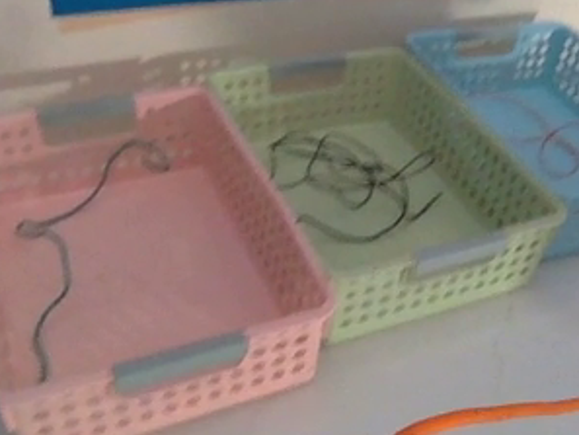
Question: the depth at the surface at (533,149)? Reply in plain English.
Answer: The surface at (533,149) sits about 78.3 cm away.

Question: Figure out whether the surface at (112,309) or the surface at (117,51) is nearer the camera. Reply in plain English.
Answer: The surface at (112,309), it seems.

Question: camera to the surface at (43,51) distance pls
Reply in plain English.
Answer: The camera is 70.5 cm from the surface at (43,51).

Question: what depth is the surface at (470,432) at
Reply in plain English.
Answer: The camera is 51.8 cm from the surface at (470,432).

Question: Depth of the surface at (461,158) from the viewer? Reply in plain English.
Answer: Maybe 70.2 cm.

